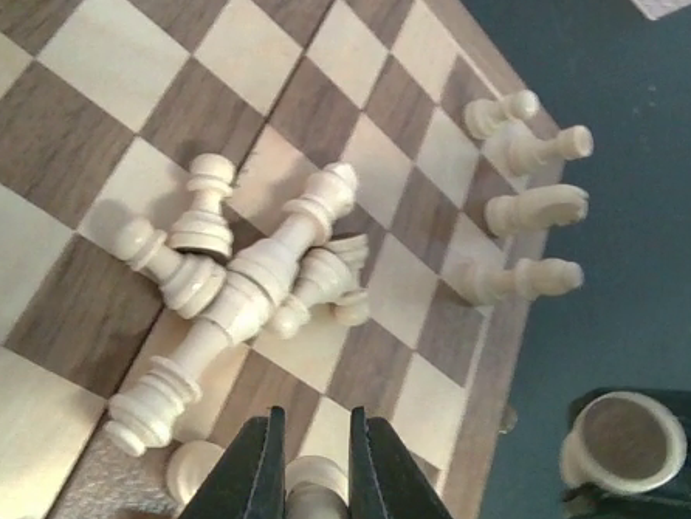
* **the surface at (433, 211) vs the surface at (265, 513) depth delta:** 163 mm
* **depth reading for the surface at (397, 402):** 205 mm
* **distance camera to the surface at (679, 160):** 459 mm
